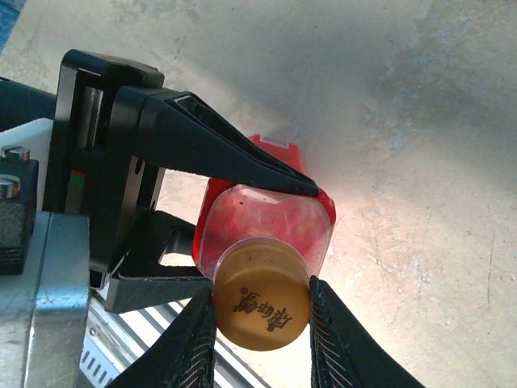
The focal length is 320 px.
**Question:** The red bottle — how far ahead of the fingertips along the approach axis, in cm? Digits only.
**Answer:** 1.1

**Question:** What is the two-direction offset between the gripper axis and the orange cap, in cm? Digits only. Count left and up as positive.
**Answer:** 0.1, 1.1

**Question:** Determine the lateral and vertical displacement of the end effector required to align it with the red bottle in the gripper's frame. (in cm) Digits only. Count left and up as positive.
**Answer:** 0.0, 1.4

